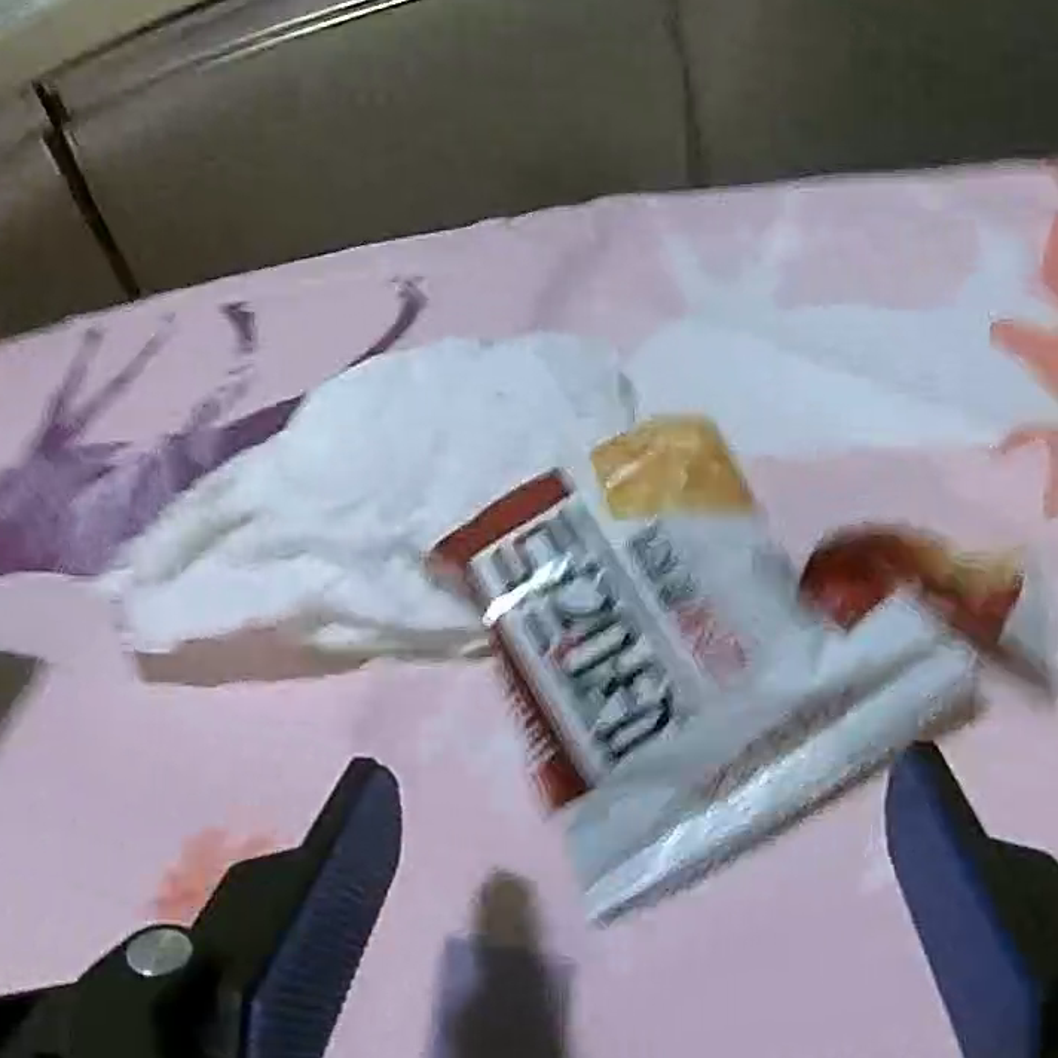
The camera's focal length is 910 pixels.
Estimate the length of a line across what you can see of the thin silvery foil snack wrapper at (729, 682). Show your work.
Real size ≈ 7.1 cm
Edge pixels: (608, 443), (797, 816)
Apparent size = √((797 - 608)² + (816 - 443)²) = 418 px
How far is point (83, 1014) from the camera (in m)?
0.063
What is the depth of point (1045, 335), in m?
0.213
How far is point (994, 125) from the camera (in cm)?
60.5
